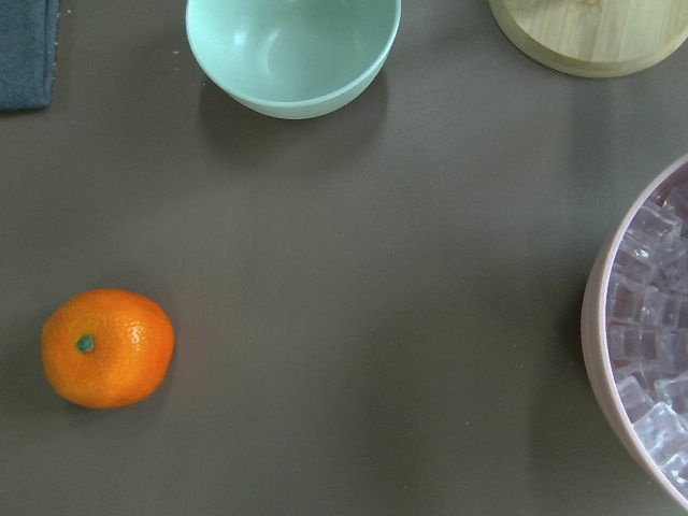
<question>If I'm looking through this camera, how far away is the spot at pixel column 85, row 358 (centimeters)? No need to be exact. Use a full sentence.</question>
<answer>From where the picture was taken, the spot at pixel column 85, row 358 is about 28 cm away.</answer>
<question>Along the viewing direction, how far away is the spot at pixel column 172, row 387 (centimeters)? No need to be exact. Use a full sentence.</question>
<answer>In camera coordinates, the spot at pixel column 172, row 387 has a depth of 33 cm.</answer>
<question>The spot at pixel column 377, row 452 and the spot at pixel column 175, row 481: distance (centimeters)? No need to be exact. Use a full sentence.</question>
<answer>The distance separating the spot at pixel column 377, row 452 and the spot at pixel column 175, row 481 is roughly 13 cm.</answer>
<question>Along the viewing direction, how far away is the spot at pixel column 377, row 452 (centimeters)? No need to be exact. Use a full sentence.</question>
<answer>From where the picture was taken, the spot at pixel column 377, row 452 is about 31 cm away.</answer>
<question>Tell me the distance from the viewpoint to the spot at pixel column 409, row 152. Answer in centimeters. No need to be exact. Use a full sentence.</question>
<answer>The spot at pixel column 409, row 152 sits 35 cm from the camera.</answer>
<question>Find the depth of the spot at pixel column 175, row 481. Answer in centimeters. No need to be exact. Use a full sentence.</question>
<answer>The distance between the lens and the spot at pixel column 175, row 481 is 31 cm.</answer>
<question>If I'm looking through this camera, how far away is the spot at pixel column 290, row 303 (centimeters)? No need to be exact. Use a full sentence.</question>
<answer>The estimated depth of the spot at pixel column 290, row 303 from the camera is 33 cm.</answer>
